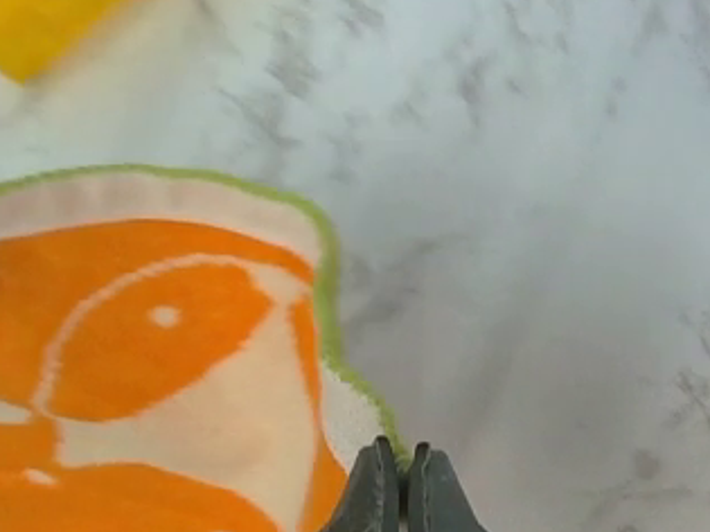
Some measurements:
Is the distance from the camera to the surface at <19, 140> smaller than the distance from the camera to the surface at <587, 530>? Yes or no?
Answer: No.
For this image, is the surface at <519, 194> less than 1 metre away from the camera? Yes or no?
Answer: Yes.
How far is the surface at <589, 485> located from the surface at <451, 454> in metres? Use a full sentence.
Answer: In the real scene, the surface at <589, 485> and the surface at <451, 454> are separated by 0.063 metres, point to point.
